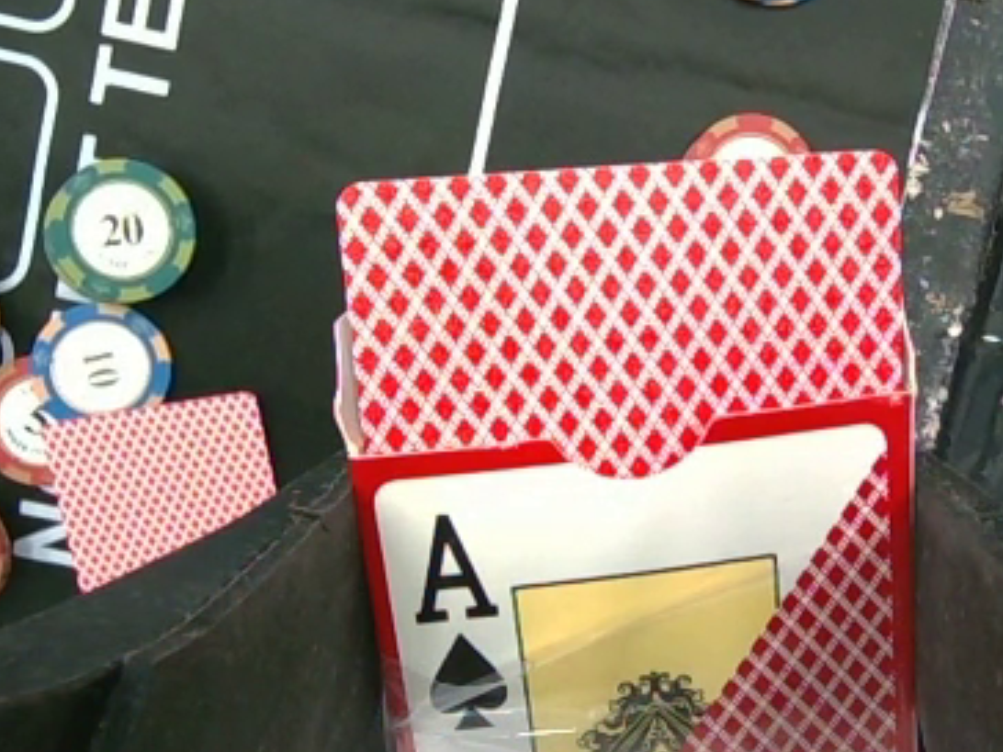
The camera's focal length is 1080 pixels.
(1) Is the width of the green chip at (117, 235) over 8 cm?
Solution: no
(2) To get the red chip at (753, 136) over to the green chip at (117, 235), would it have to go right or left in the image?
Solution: left
